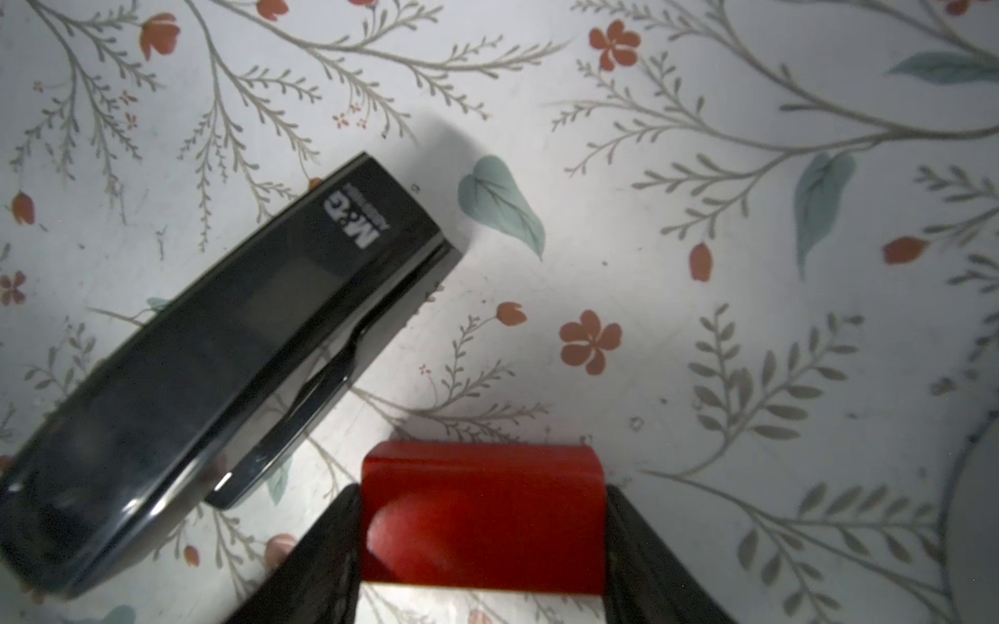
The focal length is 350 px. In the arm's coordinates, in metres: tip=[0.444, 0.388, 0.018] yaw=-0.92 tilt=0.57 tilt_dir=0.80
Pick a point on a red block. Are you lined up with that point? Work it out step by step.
Red block: at (484, 516)
Where the gripper would land: (486, 505)
Error right in the picture ~ 0.000 m
Error up in the picture ~ 0.002 m
Picture right, in the arm's axes = (cos(yaw), sin(yaw)) = (cos(-0.92), sin(-0.92)) = (0.606, -0.796)
Picture up, in the arm's axes = (-sin(yaw), cos(yaw)) = (0.796, 0.606)
Move = error right * picture right + error up * picture up = 0.000 * (0.606, -0.796) + 0.002 * (0.796, 0.606) = (0.002, 0.001) m
Target = tip + move = (0.444, 0.388) + (0.002, 0.001) = (0.446, 0.389) m
Distance to move = sqrt(0.002**2 + 0.001**2) = 0.002 m
Lined up (within 0.02 m)? 0.002 < 0.02, so yes
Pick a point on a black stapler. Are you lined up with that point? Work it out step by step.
Black stapler: at (164, 434)
Where the gripper would land: (486, 505)
Error right in the picture ~ -0.056 m
Error up in the picture ~ 0.026 m
Picture right, in the arm's axes = (cos(yaw), sin(yaw)) = (cos(-0.92), sin(-0.92)) = (0.606, -0.796)
Picture up, in the arm's axes = (-sin(yaw), cos(yaw)) = (0.796, 0.606)
Move = error right * picture right + error up * picture up = -0.056 * (0.606, -0.796) + 0.026 * (0.796, 0.606) = (-0.013, 0.060) m
Target = tip + move = (0.444, 0.388) + (-0.013, 0.060) = (0.431, 0.448) m
Distance to move = sqrt((-0.013)**2 + 0.060**2) = 0.061 m
Lined up (within 0.02 m)? 0.061 >= 0.02, so no
